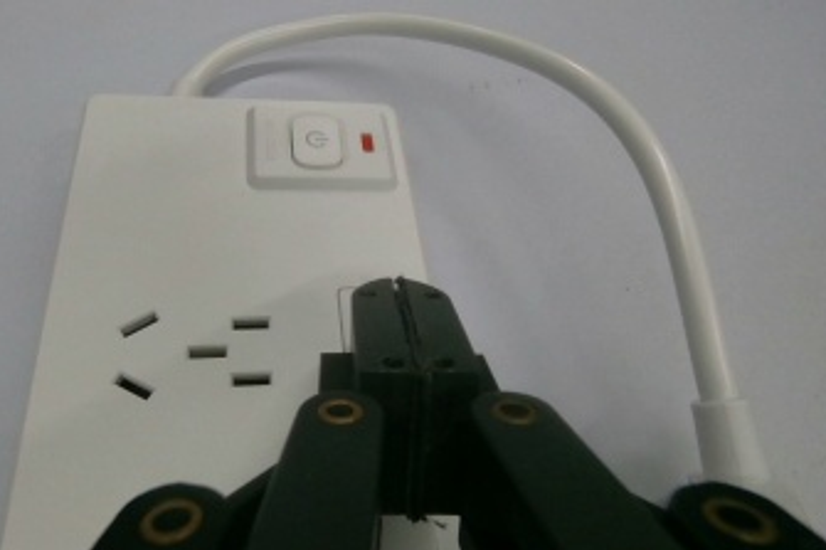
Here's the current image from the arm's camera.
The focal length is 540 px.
<question>Should the operator aim the camera further right or left to push the socket out of the frame sooner?</question>
<answer>right</answer>
<question>Should the camera swing left or right to carry the socket away from the centre of the view?</question>
<answer>right</answer>
